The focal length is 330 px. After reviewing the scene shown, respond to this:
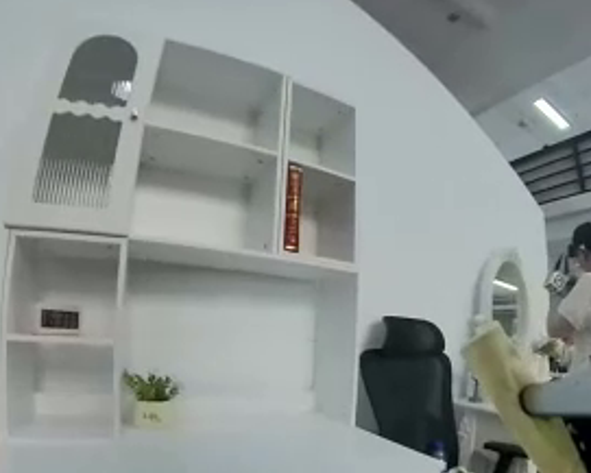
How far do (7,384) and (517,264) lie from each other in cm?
232.9

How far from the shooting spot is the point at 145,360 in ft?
3.003

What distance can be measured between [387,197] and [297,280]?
0.582m

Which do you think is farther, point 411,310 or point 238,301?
point 411,310

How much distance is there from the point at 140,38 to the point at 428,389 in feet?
5.297

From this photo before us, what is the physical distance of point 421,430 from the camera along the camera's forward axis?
112.2 cm

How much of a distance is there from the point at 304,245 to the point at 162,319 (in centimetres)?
57.7

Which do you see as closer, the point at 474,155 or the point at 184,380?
the point at 184,380

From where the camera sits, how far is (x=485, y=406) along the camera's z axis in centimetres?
125.9

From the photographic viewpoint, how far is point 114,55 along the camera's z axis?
849 mm

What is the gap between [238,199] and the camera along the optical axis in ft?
3.906

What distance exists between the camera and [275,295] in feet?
3.892

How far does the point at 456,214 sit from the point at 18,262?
1.871 meters

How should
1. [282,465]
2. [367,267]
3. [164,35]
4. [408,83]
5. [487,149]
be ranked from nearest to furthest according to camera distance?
[282,465]
[164,35]
[367,267]
[408,83]
[487,149]

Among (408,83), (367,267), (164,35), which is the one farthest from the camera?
(408,83)

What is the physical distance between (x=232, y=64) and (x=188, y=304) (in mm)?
792

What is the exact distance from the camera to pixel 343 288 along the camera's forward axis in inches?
43.72

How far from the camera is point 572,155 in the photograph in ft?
11.614

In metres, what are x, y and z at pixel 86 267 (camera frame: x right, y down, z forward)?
(-0.638, 0.066, 0.912)

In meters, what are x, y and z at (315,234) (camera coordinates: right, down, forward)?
(0.075, -0.010, 1.287)

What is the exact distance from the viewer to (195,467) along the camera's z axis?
0.543 metres

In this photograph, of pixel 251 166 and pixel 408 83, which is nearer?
pixel 251 166

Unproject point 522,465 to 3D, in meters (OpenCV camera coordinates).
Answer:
(0.958, 0.875, 0.974)
